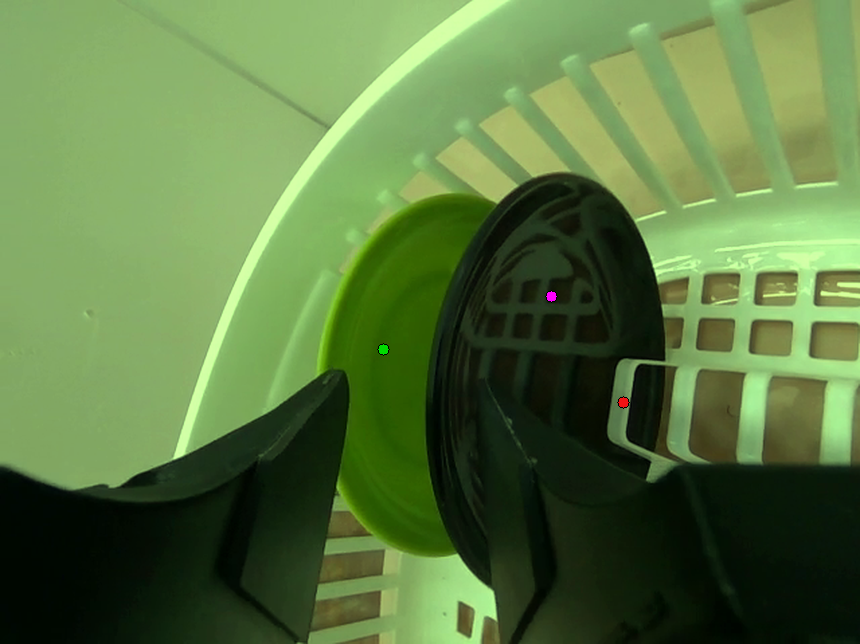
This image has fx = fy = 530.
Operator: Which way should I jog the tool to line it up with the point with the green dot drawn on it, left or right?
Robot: left
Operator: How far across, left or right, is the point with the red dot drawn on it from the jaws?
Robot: right: 8.4 centimeters
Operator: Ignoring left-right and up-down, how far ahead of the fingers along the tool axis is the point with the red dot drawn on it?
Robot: 3.1 centimeters
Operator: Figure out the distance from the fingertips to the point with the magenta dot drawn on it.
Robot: 6.9 centimeters
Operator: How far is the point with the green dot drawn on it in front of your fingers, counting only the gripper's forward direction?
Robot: 4.1 centimeters
